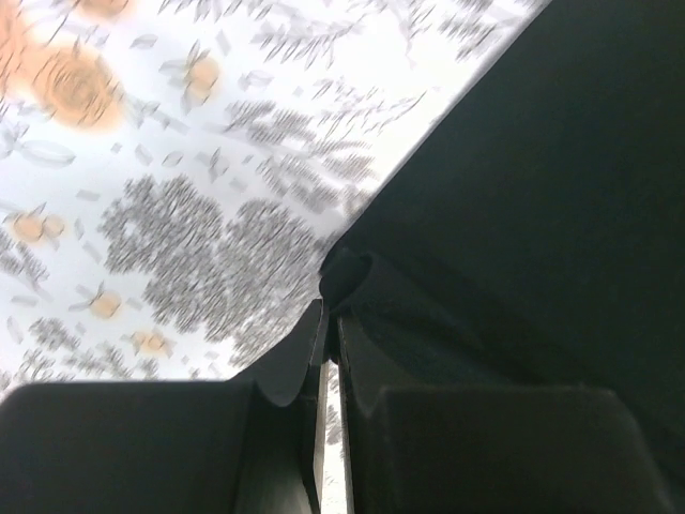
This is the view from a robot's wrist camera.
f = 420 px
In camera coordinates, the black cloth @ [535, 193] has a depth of 18.3 cm.
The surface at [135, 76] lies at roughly 16.4 cm from the camera.
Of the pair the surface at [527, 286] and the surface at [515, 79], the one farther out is the surface at [527, 286].
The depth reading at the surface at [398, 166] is 18.1 cm.
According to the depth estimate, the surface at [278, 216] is 18.8 cm from the camera.
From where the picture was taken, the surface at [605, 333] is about 19.9 cm away.
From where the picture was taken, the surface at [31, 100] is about 16.6 cm away.
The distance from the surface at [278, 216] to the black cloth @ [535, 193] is 11.4 cm.
